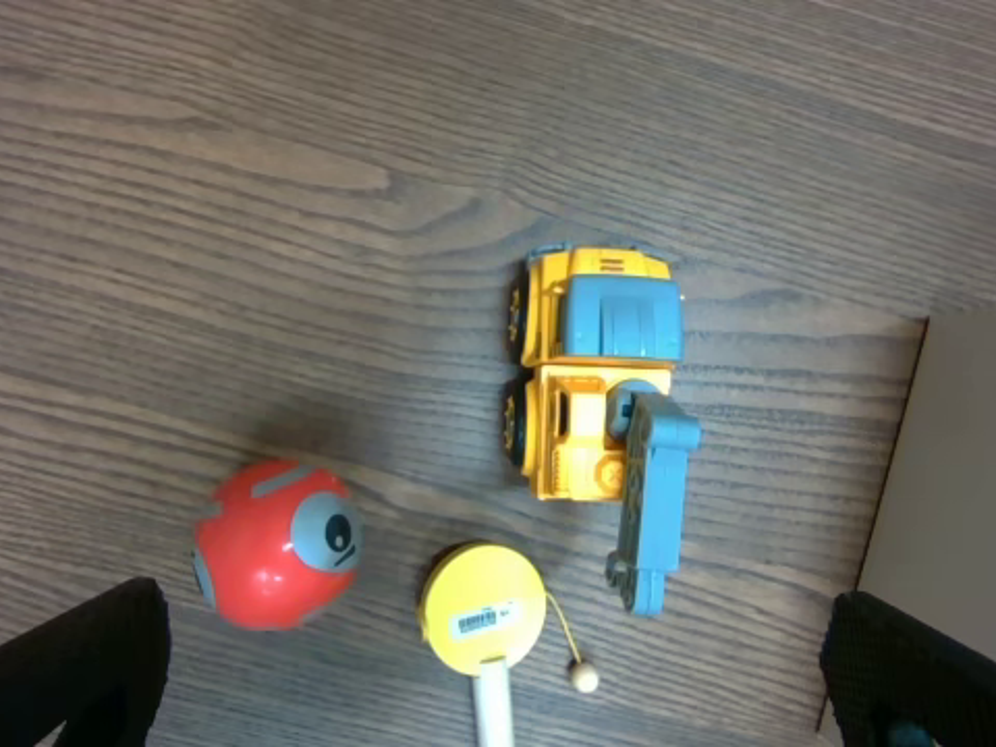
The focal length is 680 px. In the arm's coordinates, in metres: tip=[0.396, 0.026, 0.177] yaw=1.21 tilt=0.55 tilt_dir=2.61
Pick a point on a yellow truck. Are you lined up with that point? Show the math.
Yellow truck: pixel (586, 374)
Where the gripper would land: (452, 494)
Offset right in the image ≈ 0.042 m
Offset up in the image ≈ 0.046 m
Image right, in the arm's axes = (cos(yaw), sin(yaw)) = (cos(1.21), sin(1.21)) = (0.353, 0.936)
Image up, in the arm's axes = (-sin(yaw), cos(yaw)) = (-0.936, 0.353)
Move = offset right × image right + offset up × image up = 0.042 × (0.353, 0.936) + 0.046 × (-0.936, 0.353) = (-0.028, 0.056) m
Goal = tip + move = (0.396, 0.026) + (-0.028, 0.056) = (0.368, 0.082) m
Length of the move = √((-0.028)² + 0.056²) = 0.063 m
Lined up (within 0.02 m)? 0.063 ≥ 0.02, so no
